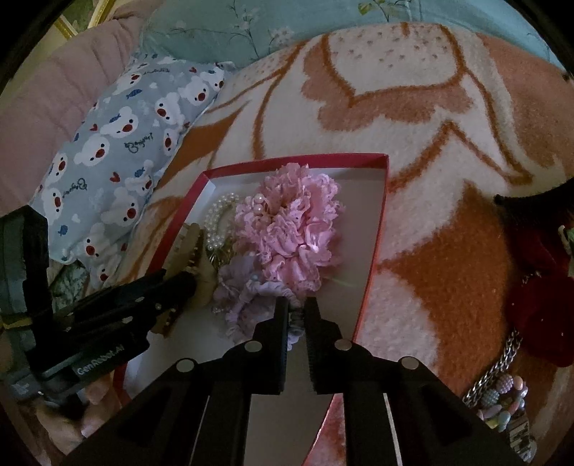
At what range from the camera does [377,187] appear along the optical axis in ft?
0.504

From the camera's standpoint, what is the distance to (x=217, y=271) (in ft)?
0.583

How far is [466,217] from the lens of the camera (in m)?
0.125

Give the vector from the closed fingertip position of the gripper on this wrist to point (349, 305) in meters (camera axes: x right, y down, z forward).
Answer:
(0.034, -0.002, -0.003)

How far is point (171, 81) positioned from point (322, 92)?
0.312 meters

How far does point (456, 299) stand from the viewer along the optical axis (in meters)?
0.109

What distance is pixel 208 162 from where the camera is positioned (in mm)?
302

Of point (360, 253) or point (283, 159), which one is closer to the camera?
point (360, 253)

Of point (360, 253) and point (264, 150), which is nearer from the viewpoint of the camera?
point (360, 253)

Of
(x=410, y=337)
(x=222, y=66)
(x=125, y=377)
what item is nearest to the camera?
(x=410, y=337)

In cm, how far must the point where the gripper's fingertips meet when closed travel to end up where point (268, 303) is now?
1.6

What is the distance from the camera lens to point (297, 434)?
0.101m

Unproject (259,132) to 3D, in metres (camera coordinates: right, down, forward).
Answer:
(-0.043, -0.156, 0.272)

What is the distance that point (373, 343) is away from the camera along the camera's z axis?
11.9 centimetres

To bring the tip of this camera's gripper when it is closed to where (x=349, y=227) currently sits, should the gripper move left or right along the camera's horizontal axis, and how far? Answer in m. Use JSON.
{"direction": "right", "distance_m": 0.039}

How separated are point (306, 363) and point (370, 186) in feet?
0.435

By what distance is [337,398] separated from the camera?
0.358ft

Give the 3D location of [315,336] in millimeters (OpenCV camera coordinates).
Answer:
(10, 37, 87)

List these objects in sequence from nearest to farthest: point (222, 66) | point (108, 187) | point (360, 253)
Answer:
point (360, 253) < point (108, 187) < point (222, 66)

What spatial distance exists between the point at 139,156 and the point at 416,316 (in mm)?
436

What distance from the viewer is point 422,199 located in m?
0.144

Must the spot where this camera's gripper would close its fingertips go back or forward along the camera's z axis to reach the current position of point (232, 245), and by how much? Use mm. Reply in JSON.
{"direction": "forward", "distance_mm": 45}

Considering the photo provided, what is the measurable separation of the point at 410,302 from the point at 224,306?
12.8 centimetres

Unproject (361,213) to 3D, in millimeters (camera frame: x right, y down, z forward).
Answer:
(50, -24, 152)

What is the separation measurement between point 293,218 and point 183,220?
163 mm

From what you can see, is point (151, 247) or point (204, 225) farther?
point (151, 247)

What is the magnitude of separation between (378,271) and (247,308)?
0.293 ft
